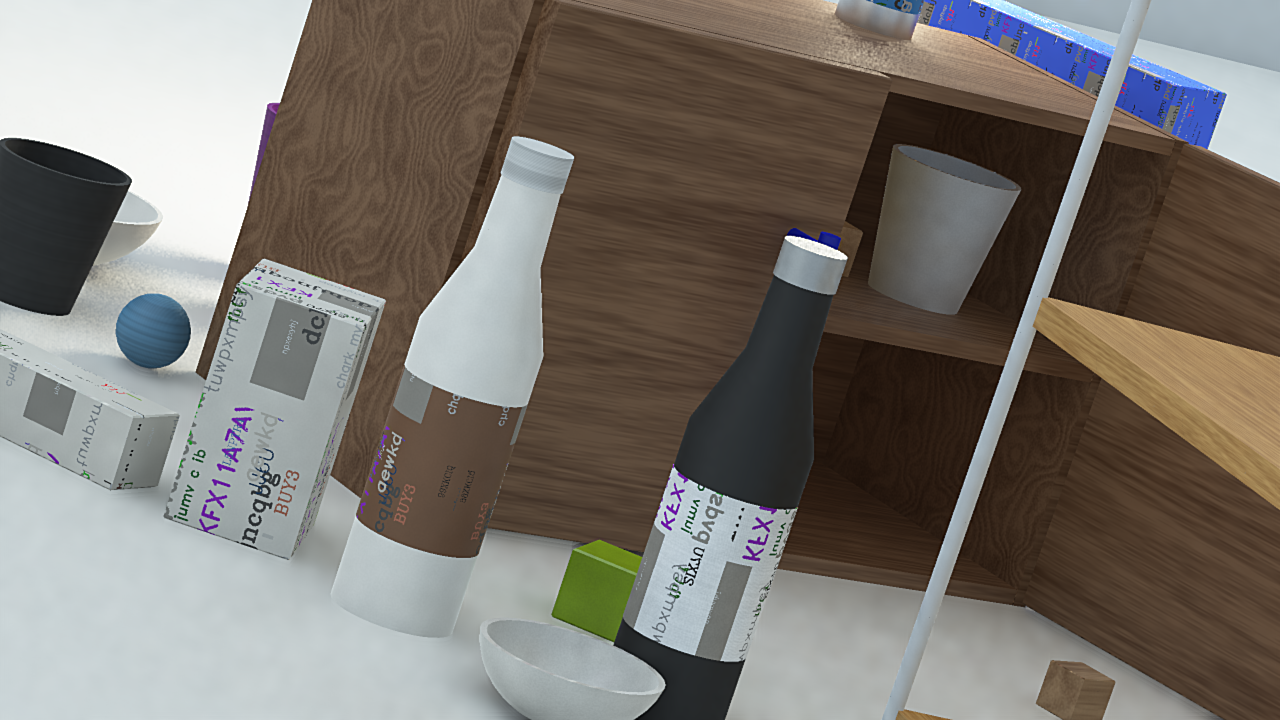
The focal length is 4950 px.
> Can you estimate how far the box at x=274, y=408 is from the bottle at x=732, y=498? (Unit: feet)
roughly 0.8 ft
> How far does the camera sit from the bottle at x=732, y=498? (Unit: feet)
roughly 7.3 ft
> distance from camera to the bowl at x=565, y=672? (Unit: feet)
roughly 7.4 ft
